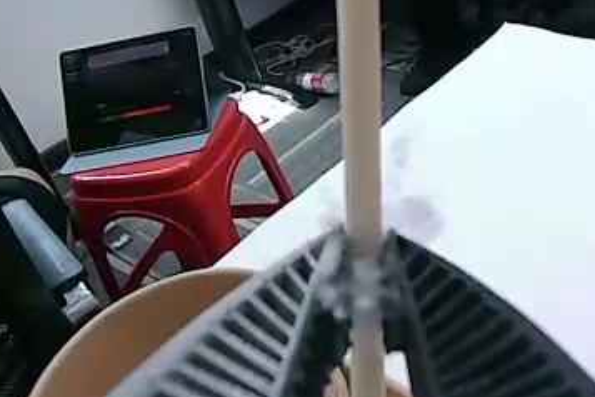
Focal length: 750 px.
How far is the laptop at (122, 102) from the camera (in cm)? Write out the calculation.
Real size ~ 21.8 cm
Opposite edges: (66, 114), (205, 86)
Size in pixels = sqrt((205 - 66)**2 + (114 - 86)**2) = 142 px
Depth = focal length * real size / size in pixels = 750 * 21.8 / 142 = 115.1 cm
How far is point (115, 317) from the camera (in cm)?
22.2
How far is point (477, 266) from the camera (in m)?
0.42
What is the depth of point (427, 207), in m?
0.46
